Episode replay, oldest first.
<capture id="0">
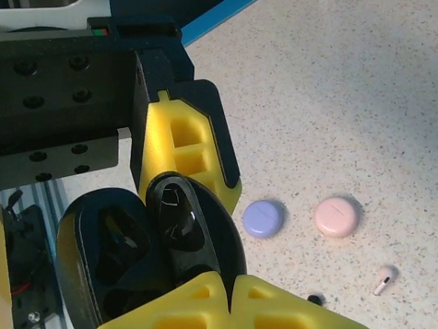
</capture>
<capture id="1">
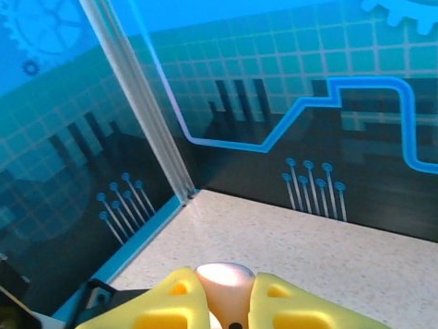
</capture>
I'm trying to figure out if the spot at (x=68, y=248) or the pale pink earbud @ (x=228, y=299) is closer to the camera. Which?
the pale pink earbud @ (x=228, y=299)
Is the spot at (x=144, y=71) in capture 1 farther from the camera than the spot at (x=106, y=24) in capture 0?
yes
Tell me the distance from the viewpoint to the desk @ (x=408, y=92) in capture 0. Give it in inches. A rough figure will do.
19 inches
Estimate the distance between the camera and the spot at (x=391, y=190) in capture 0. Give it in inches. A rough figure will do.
17 inches
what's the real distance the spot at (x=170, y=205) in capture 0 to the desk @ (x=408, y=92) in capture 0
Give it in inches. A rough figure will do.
19 inches
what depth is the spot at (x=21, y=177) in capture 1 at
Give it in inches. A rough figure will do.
26 inches
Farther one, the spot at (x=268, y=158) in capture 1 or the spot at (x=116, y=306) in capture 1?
the spot at (x=268, y=158) in capture 1
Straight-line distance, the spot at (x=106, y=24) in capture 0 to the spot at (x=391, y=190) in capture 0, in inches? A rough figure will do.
16 inches
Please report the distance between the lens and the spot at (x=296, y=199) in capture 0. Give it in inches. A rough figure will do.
18 inches
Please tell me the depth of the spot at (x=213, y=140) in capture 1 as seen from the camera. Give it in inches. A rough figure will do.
31 inches
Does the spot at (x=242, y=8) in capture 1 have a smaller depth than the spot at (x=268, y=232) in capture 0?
no
